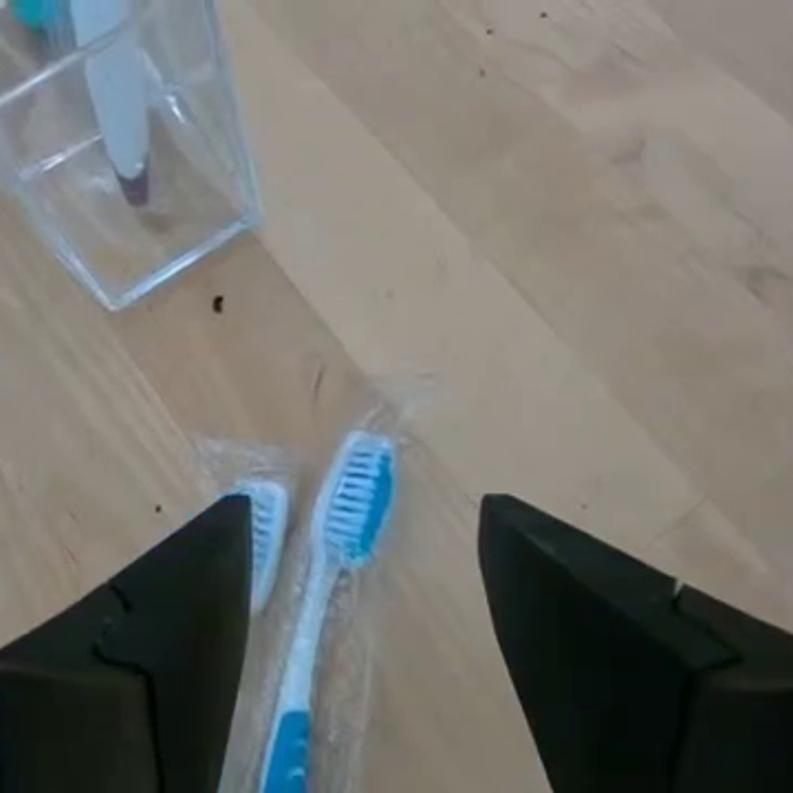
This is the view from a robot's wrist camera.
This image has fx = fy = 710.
Question: Left/right offset of the cup at (117, 155) with respect to the end effector in m?
Answer: 0.059 left

Question: Along the gripper's axis, how far is the cup at (117, 155) ahead of the jaws in m? Number only.
Answer: 0.108

Question: In the gripper's frame of reference, is the cup at (117, 155) up or down from the jaws' axis, and how much in m?
Answer: 0.050 up

